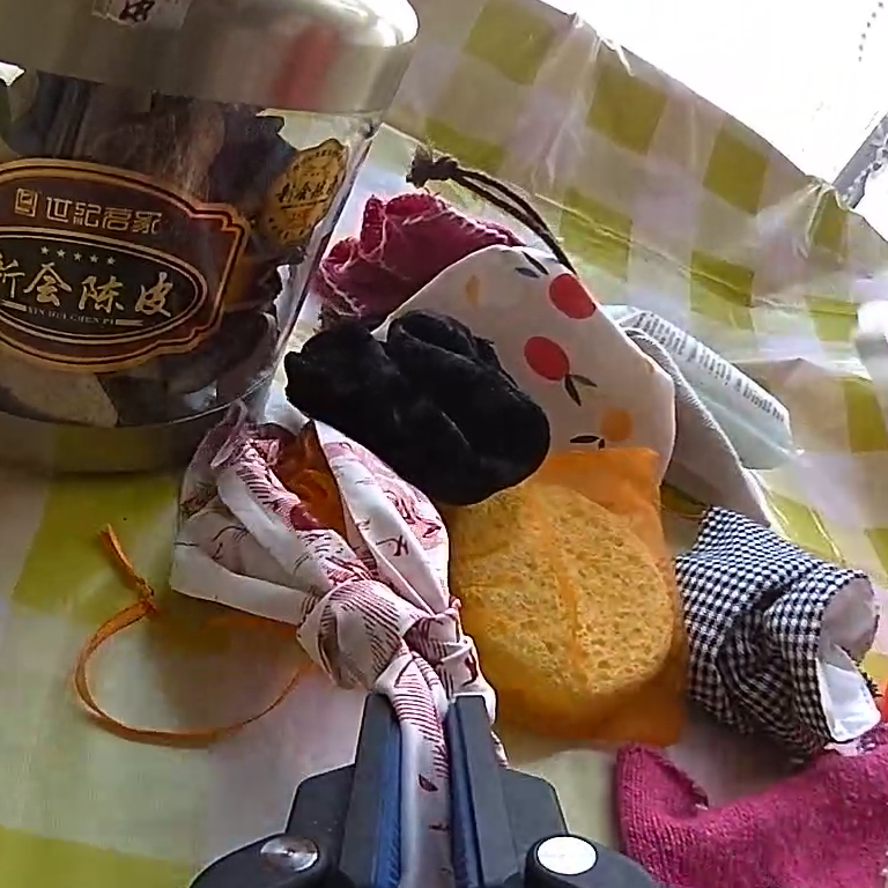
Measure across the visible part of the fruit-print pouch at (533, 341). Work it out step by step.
Real size ≈ 11.2 cm
Edge pixels: (445, 268), (672, 455)
Size in the image = √((672 - 445)² + (455 - 268)²) = 294 px
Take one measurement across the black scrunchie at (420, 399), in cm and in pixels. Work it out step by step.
Real size ≈ 7.8 cm
Edge pixels: (320, 323), (533, 472)
Size in the image = √((533 - 320)² + (472 - 323)²) = 260 px
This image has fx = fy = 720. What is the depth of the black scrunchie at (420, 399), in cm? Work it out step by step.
Distance = focal length · real size / size in the image = 720 · 7.8 / 260 = 21.6 cm
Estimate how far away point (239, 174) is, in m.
0.139
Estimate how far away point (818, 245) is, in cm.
50.6
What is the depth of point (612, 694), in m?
0.193
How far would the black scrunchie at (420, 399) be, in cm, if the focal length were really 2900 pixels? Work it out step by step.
Distance = focal length · real size / size in the image = 2900 · 7.8 / 260 = 87.0 cm
